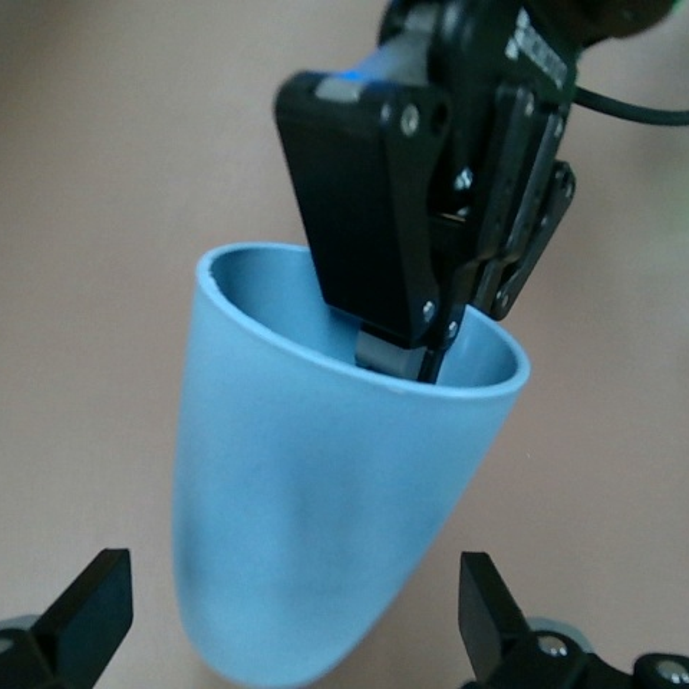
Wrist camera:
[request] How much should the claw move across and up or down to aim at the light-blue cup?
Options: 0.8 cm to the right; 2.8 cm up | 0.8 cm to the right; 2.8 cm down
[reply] 0.8 cm to the right; 2.8 cm up
